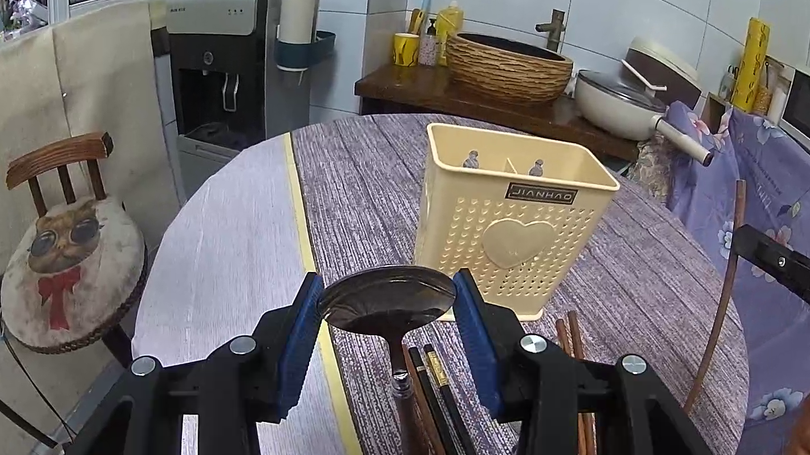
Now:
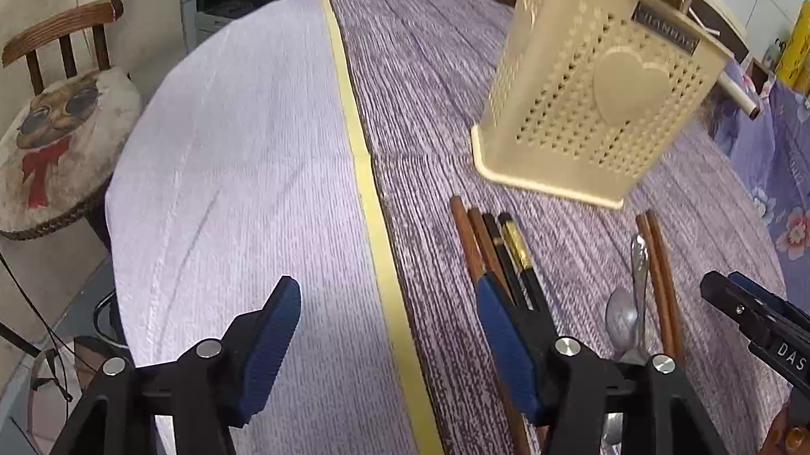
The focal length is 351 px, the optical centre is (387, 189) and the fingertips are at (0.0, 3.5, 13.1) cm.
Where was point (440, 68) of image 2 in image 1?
[384, 213]
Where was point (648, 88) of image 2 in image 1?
[534, 238]
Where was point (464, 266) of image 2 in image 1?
[395, 388]
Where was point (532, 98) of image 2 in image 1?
[436, 263]
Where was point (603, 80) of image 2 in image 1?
[491, 243]
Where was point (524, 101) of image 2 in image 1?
[431, 266]
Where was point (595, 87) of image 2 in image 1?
[486, 248]
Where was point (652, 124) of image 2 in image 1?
[547, 258]
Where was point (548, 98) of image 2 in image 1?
[449, 261]
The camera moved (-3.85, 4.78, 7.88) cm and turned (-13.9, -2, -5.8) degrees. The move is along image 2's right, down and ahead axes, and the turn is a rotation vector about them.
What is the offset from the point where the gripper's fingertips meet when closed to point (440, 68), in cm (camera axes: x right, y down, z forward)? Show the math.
In image 1: (384, 213)
Lens distortion: too large to triangulate
Estimated depth ≈ 32.9 cm
Right of the camera ≈ 5.2 cm
Down from the camera ≈ -12.0 cm
Offset = (right, down, depth) - fingertips = (5.2, -12.0, 32.9) - (0.0, 3.5, 13.1) = (5.2, -15.5, 19.8) cm
Between the fingers? no
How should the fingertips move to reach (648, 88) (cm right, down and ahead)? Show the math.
In image 1: (534, 238)
Lens distortion: too large to triangulate
Estimated depth ≈ 15.5 cm
Right of the camera ≈ 15.0 cm
Down from the camera ≈ -5.8 cm
Offset = (right, down, depth) - fingertips = (15.0, -5.8, 15.5) - (0.0, 3.5, 13.1) = (15.0, -9.3, 2.4) cm
Between the fingers? no
